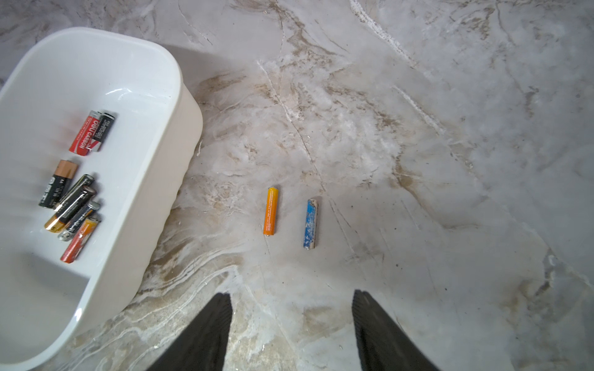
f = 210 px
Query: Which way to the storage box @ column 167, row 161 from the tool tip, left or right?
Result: left
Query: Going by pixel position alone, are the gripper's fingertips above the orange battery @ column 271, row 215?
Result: no
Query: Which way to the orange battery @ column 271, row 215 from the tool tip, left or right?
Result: left
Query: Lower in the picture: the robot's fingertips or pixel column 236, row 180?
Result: the robot's fingertips
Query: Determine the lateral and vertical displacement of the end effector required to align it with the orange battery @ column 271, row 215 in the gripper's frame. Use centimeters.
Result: 2.2 to the left; 2.6 down
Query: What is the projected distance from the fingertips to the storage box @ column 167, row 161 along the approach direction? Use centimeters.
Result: 10.7
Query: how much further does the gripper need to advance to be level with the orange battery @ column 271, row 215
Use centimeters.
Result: 10.2
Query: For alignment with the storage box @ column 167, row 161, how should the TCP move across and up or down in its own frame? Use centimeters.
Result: 11.0 to the left; 2.4 up
